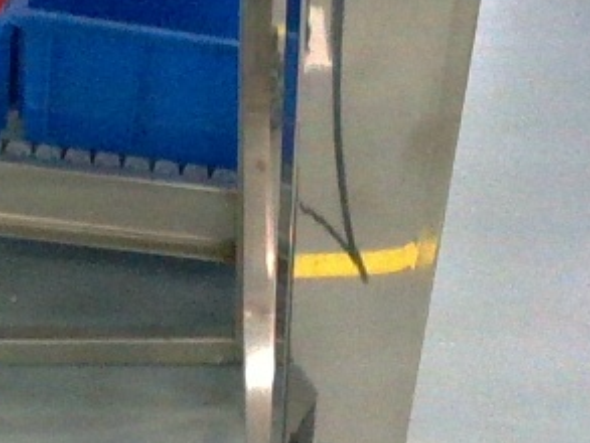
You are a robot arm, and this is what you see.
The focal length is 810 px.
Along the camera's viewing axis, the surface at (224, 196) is 0.939 meters out.
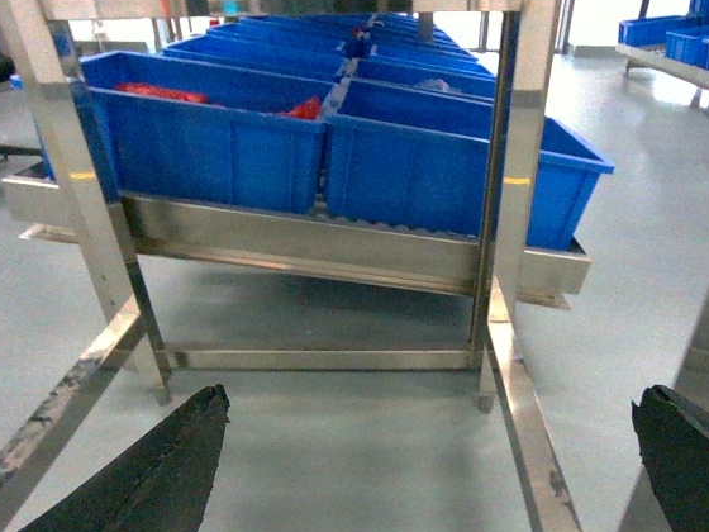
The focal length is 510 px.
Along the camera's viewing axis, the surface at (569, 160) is 0.805 meters out.
